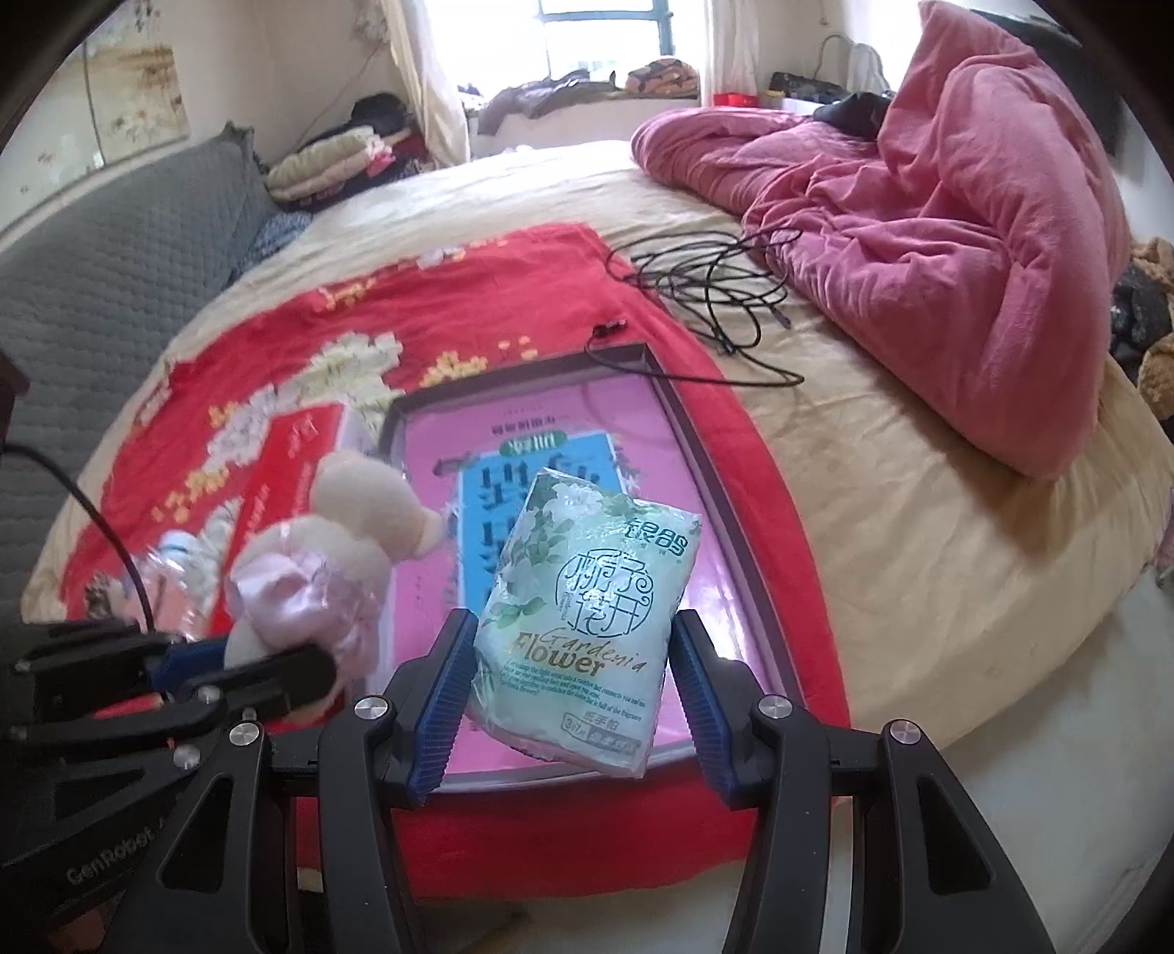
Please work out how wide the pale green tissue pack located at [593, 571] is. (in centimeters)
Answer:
The pale green tissue pack located at [593, 571] is roughly 4.8 cm across.
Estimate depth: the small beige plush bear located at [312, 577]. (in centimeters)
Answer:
Along the camera's viewing axis, the small beige plush bear located at [312, 577] is 12.2 cm out.
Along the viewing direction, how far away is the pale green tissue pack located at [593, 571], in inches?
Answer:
The camera is separated from the pale green tissue pack located at [593, 571] by 4.5 in.
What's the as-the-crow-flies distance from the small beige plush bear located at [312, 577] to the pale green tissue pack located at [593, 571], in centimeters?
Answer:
Measured point to point, the small beige plush bear located at [312, 577] and the pale green tissue pack located at [593, 571] are 8.7 cm apart.
